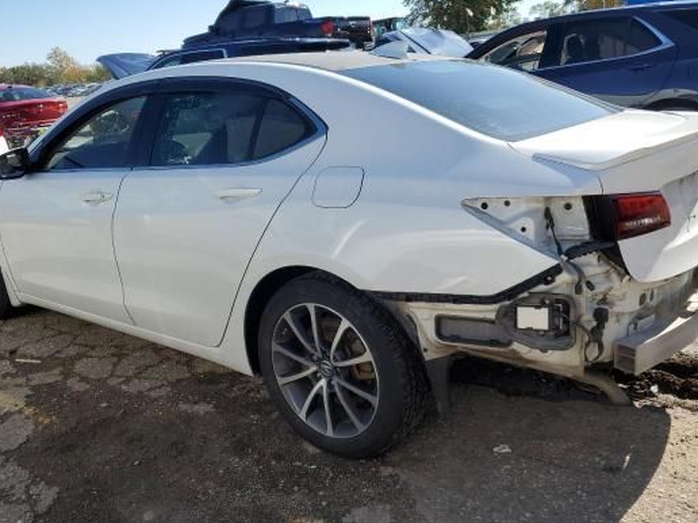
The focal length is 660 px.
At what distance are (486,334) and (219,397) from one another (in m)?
1.61

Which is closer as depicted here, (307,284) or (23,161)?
(307,284)

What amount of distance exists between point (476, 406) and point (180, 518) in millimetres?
1406

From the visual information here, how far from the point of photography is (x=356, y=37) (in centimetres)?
1329

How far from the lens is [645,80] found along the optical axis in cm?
640

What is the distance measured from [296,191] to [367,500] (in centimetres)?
122

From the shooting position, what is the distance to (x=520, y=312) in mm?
2218

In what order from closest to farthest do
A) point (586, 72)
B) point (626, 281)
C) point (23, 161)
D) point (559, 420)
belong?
point (626, 281) < point (559, 420) < point (23, 161) < point (586, 72)

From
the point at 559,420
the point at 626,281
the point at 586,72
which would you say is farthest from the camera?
the point at 586,72

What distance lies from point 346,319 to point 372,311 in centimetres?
12

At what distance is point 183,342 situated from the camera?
127 inches

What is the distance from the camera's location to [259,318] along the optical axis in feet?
9.62

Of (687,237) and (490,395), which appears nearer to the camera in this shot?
(687,237)

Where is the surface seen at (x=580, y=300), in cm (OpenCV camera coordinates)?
(75, 13, 218)

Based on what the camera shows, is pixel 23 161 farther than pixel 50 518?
Yes

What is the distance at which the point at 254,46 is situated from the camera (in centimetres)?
801

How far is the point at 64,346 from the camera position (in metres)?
4.15

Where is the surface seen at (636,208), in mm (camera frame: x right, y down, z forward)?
(942, -174, 2205)

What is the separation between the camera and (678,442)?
2710 mm

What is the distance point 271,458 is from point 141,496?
541 millimetres

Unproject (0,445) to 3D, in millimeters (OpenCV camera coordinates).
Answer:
(-1637, 865, 3079)

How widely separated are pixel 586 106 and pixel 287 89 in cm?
140

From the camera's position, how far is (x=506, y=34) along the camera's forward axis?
7386mm
